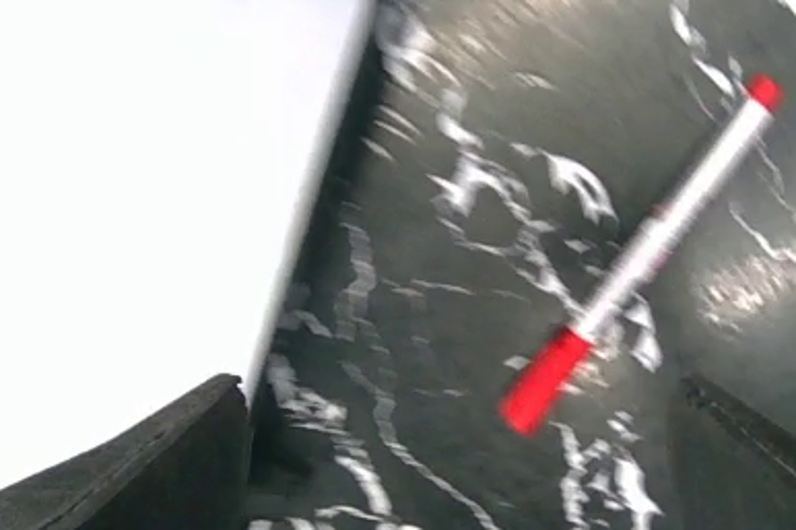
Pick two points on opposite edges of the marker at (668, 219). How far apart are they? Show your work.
Physical size ≈ 14.4 cm
Edge pixels: (510, 426), (774, 83)
Size in pixels = √((774 - 510)² + (426 - 83)²) = 433 px
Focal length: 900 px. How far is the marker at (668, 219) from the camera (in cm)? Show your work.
Distance = focal length × physical size / size in pixels = 900 × 14.4 / 433 = 29.9 cm
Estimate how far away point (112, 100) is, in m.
0.254
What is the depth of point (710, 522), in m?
0.121
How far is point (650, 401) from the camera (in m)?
0.308
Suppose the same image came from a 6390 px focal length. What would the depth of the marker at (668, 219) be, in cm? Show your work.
Distance = focal length × physical size / size in pixels = 6390 × 14.4 / 433 = 212.5 cm
